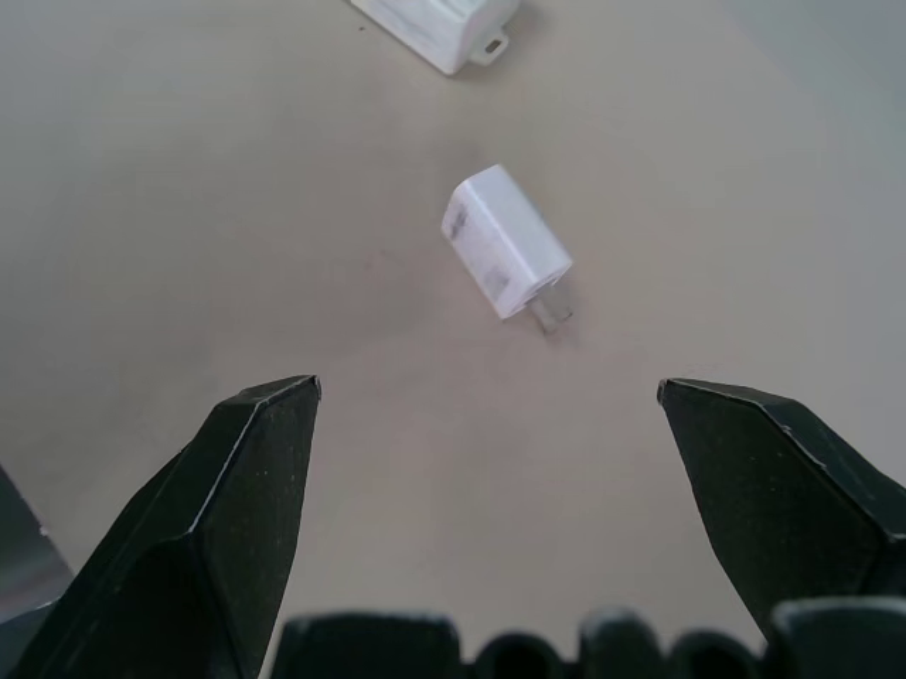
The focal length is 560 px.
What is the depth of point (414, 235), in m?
0.224
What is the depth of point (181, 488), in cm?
6.2
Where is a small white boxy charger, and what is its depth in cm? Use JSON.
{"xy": [496, 229], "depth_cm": 20.0}
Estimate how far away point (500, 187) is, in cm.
20.3
